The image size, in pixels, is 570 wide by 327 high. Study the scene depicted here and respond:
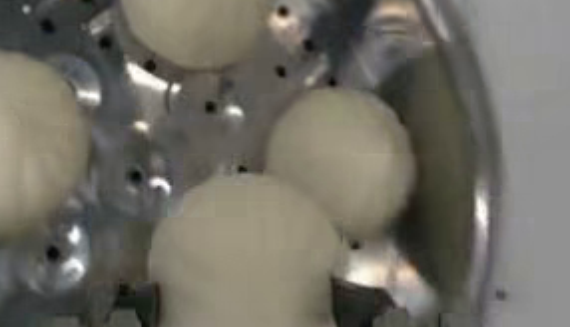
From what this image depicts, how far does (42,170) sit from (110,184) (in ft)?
0.157

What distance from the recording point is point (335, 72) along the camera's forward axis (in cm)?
34.2

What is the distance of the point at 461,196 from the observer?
303 millimetres

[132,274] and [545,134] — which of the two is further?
[545,134]

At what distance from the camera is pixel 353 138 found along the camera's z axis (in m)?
0.298

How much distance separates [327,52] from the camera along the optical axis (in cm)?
34.2

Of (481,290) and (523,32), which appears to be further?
(523,32)

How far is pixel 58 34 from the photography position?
30.1 cm

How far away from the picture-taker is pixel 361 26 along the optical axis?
1.101ft

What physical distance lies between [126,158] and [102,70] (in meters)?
0.044

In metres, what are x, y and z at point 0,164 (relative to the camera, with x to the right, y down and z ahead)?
(-0.108, 0.001, 0.240)

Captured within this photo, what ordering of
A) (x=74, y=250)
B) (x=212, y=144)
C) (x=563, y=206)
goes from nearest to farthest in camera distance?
(x=74, y=250) → (x=212, y=144) → (x=563, y=206)

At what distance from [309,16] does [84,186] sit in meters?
0.144

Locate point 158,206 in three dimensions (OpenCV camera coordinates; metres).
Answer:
(-0.059, 0.020, 0.301)

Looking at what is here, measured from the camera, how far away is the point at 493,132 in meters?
0.303

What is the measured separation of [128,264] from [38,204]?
0.054 metres

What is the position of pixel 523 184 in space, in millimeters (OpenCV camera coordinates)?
(176, 16, 511)

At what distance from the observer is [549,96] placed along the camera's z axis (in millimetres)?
511

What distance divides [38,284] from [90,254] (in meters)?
0.025

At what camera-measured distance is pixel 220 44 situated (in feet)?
0.983

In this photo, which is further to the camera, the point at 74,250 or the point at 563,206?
the point at 563,206

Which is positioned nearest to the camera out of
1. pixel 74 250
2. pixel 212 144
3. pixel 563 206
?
pixel 74 250

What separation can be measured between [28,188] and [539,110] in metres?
0.396
